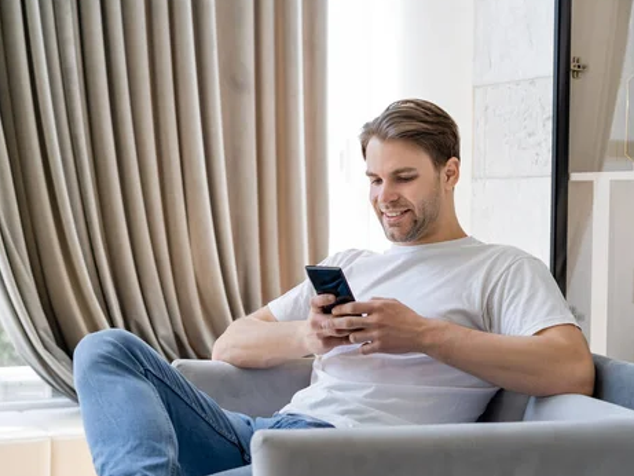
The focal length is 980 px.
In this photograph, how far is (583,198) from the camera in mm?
2973

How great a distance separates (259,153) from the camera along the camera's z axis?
3.50 meters

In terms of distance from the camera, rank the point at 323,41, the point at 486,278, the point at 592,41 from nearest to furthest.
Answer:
the point at 486,278 < the point at 592,41 < the point at 323,41

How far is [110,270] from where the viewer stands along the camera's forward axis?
10.7 feet

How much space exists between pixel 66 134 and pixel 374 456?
2.00 metres

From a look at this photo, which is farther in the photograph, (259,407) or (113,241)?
(113,241)

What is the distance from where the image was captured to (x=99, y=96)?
3.20 metres

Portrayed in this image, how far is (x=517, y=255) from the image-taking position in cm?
201

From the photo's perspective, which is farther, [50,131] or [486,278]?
[50,131]

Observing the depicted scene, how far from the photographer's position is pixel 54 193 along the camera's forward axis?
3.18 metres

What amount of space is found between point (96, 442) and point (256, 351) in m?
0.56

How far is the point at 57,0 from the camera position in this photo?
3.14 m

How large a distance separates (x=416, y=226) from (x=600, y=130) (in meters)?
1.06

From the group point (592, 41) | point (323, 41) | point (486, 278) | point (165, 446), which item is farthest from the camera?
point (323, 41)

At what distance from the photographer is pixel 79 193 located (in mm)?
3196

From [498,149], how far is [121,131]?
49.8 inches

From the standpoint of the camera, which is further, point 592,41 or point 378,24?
point 378,24

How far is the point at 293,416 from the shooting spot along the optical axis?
200cm

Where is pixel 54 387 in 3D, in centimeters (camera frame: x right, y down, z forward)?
(-85, 48, 321)

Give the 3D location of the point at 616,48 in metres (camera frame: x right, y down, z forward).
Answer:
(0.86, -0.55, 2.83)

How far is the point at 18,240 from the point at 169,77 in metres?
0.72

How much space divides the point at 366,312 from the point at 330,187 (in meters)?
1.98

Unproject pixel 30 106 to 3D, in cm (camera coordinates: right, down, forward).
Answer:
(-89, -41, 309)
